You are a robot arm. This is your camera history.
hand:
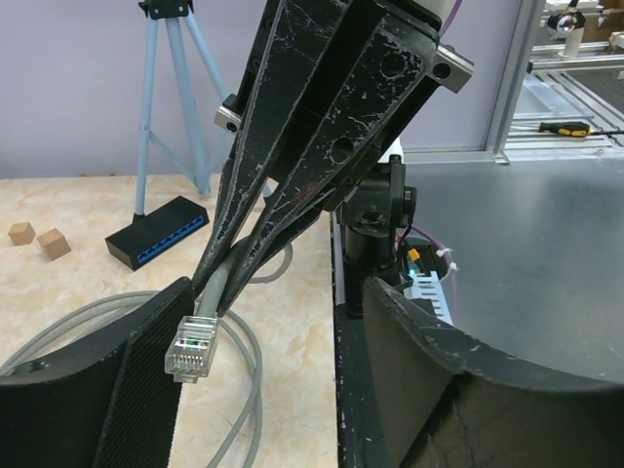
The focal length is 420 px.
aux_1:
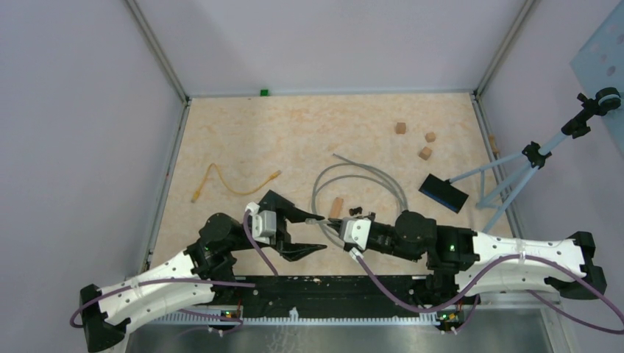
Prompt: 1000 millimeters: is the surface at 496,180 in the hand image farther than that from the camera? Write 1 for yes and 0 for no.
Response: 0

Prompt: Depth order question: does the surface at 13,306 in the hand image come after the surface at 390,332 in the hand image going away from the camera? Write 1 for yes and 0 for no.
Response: 1

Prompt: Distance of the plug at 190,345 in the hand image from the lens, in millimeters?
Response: The depth is 117 millimeters.

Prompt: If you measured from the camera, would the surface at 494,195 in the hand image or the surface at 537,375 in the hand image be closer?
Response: That's the surface at 537,375 in the hand image.

